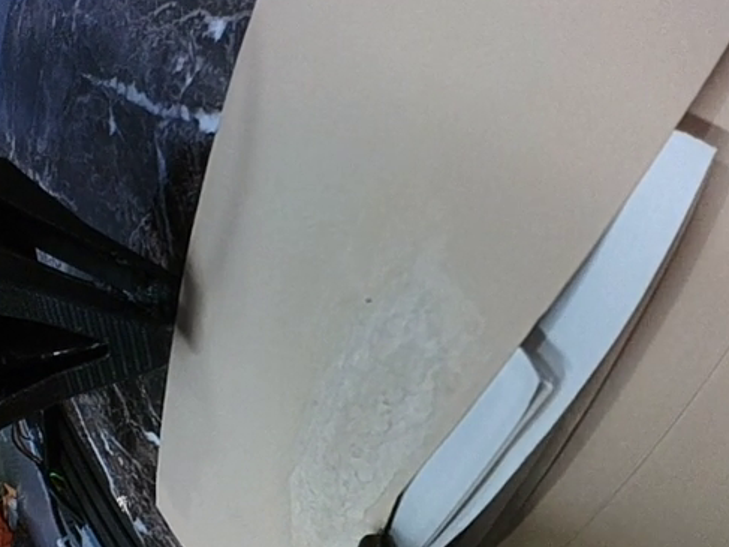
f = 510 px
Give me the range from the camera to the point at <659, 478>. Report lengths in cm.
6.4 centimetres from the camera.
Give me the range from the camera to the point at <175, 283>. Report lengths in cm.
13.8 centimetres from the camera.
Give me the range from the camera to the point at <377, 59>. Report lengths in cm.
8.8 centimetres from the camera.
Give me the range from the camera to the point at <553, 394>. Report lengths in cm.
7.1 centimetres from the camera.
Give me the range from the camera to the point at <605, 292>. Report lengths in cm.
6.6 centimetres from the camera.
Give me the range from the camera to the point at <36, 137>. Report lengths in cm.
24.2 centimetres from the camera.
